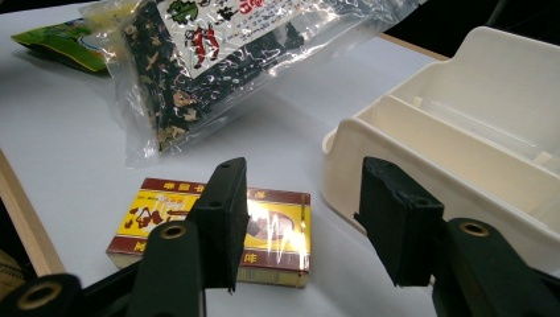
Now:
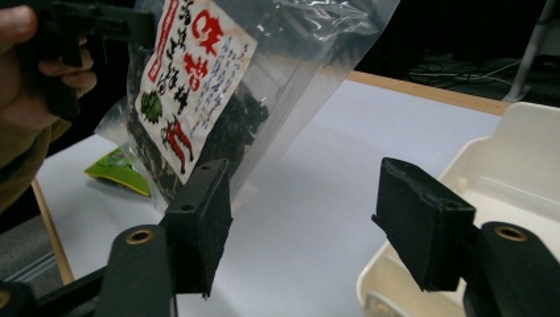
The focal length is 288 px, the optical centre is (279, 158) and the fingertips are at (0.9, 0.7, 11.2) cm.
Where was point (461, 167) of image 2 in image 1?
[419, 86]
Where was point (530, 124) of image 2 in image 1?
[484, 49]
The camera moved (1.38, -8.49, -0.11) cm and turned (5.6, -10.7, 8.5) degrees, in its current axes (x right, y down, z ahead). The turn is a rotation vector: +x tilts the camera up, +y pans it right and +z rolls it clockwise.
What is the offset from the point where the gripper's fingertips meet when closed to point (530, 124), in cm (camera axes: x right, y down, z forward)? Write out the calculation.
Match in image 1: (484, 49)
Lens distortion: small
Corrected for the turn = (484, 49) rotated by (-5.6, 10.7, -8.5) degrees = (547, 29)
Disparity in y = 29 - 124 = -95 px
Pixels from centre = 29 - 158 = -129 px
Depth = (focal length * move down - pixels from centre * move ahead) / disparity = (288 * (-8.49) - (-129) * (-0.11)) / (-95) = (-2445.12 - 14.19) / (-95) = -2459.31 / (-95) = 25.9 cm
Right of the camera ≈ 22.8 cm
Down from the camera ≈ -3.1 cm
From the fingertips = (right, down, depth) - fingertips = (22.8, -3.1, 25.9) - (0.9, 0.7, 11.2) = (21.9, -3.8, 14.7) cm
Is that point where the fingertips would close? no
